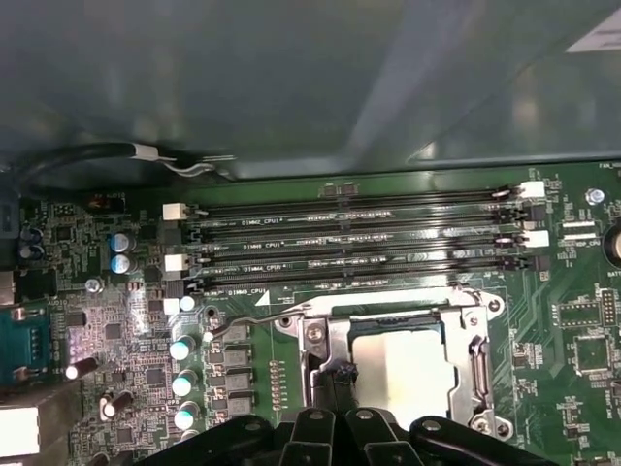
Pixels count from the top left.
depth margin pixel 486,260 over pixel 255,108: 2.9 inches
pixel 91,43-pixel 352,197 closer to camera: pixel 91,43
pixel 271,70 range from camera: 3.2 inches
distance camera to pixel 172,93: 3.5 inches
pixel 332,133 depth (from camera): 4.9 inches
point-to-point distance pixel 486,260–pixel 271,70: 5.3 inches
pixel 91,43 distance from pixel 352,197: 4.8 inches
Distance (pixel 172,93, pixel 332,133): 2.1 inches
